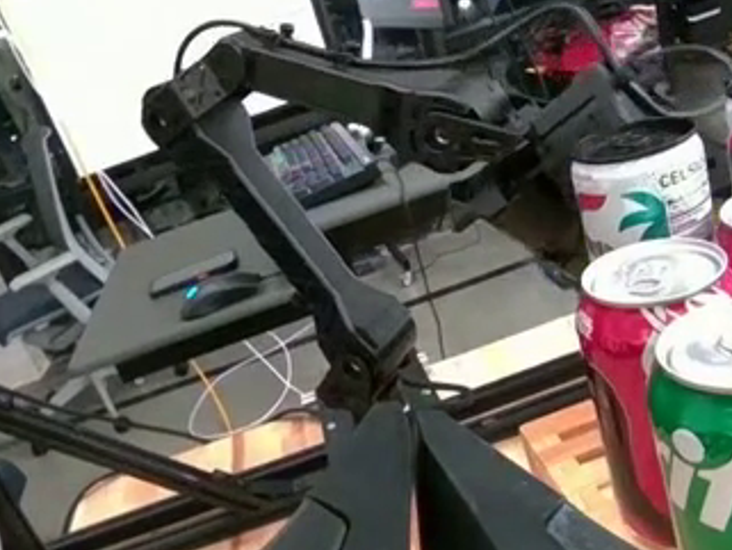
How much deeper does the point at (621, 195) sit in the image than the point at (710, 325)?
78 millimetres.

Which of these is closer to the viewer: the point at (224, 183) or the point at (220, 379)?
The point at (224, 183).

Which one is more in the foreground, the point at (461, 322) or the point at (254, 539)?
The point at (254, 539).

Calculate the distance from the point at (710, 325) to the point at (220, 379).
2836 millimetres.

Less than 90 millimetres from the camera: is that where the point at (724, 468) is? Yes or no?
No.

